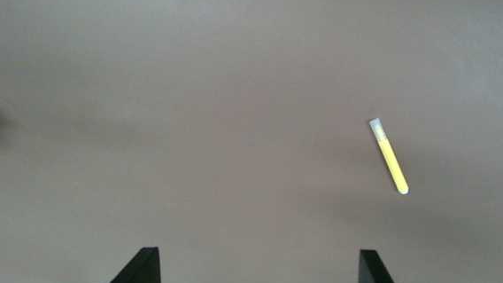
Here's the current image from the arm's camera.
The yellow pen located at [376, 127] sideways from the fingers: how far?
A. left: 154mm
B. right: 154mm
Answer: B
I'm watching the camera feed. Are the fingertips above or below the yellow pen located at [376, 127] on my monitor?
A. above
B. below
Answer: B
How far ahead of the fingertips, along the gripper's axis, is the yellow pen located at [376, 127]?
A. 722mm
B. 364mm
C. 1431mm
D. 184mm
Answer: B
